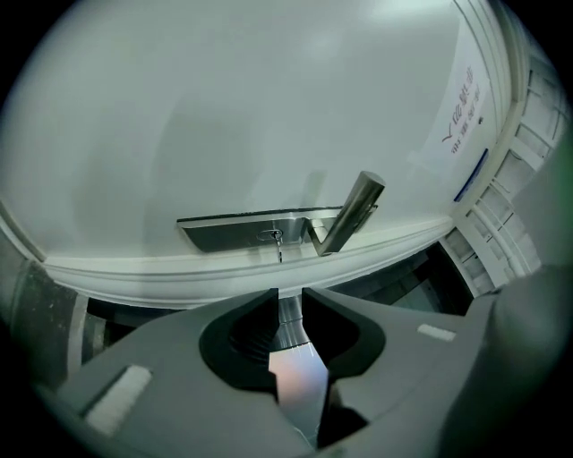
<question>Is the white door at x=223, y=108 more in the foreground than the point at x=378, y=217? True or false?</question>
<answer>true</answer>
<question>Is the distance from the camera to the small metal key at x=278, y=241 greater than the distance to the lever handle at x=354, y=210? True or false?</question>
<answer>true</answer>
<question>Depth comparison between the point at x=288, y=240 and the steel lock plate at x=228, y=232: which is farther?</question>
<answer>That's the point at x=288, y=240.</answer>
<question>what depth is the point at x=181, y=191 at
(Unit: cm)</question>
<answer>12.2 cm from the camera.</answer>
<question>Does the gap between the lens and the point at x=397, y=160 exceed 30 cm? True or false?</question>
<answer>false</answer>
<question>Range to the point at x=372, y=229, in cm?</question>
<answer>It's roughly 29.8 cm from the lens.</answer>
